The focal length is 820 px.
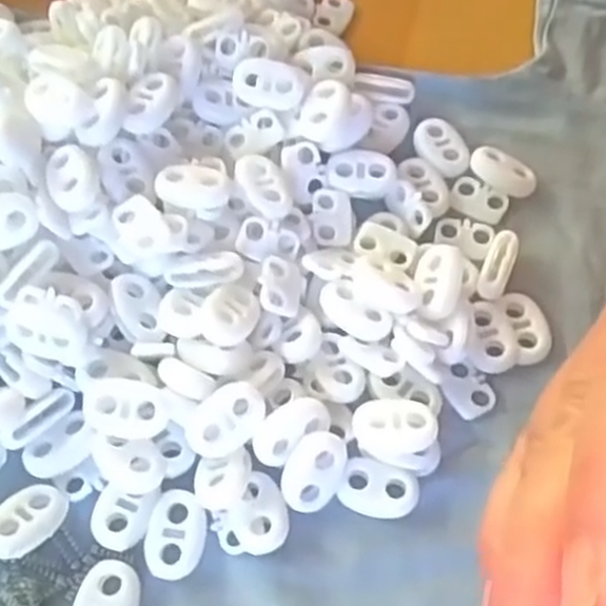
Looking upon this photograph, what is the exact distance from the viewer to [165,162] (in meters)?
0.24

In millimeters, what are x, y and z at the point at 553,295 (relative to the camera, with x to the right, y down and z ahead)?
(76, -2, 250)

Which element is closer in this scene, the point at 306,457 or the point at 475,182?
the point at 306,457

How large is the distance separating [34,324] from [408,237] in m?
0.11

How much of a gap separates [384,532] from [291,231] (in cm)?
9.0

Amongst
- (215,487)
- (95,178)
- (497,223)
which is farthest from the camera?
(497,223)

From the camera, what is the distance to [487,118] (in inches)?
10.95

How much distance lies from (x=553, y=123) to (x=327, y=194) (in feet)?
0.28

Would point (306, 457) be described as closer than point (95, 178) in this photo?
Yes

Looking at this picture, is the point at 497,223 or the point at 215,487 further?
the point at 497,223

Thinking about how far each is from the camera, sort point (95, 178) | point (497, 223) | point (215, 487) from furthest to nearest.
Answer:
point (497, 223) > point (95, 178) > point (215, 487)

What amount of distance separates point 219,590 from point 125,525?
29 millimetres

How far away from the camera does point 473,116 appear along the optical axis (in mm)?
278

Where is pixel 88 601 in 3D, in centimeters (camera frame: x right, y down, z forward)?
(-5.3, 7.4, 20.0)

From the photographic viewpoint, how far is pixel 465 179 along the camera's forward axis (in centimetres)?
26.6

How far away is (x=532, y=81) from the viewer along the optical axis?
0.28 metres

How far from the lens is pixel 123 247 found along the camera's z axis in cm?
22.8

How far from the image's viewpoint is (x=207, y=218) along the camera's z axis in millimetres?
238

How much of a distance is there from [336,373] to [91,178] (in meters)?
0.09

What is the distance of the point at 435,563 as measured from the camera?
0.21 metres

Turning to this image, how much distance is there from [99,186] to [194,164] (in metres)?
0.03

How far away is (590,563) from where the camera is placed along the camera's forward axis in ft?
0.38

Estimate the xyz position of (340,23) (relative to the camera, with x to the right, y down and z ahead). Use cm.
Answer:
(1.4, -10.2, 30.2)
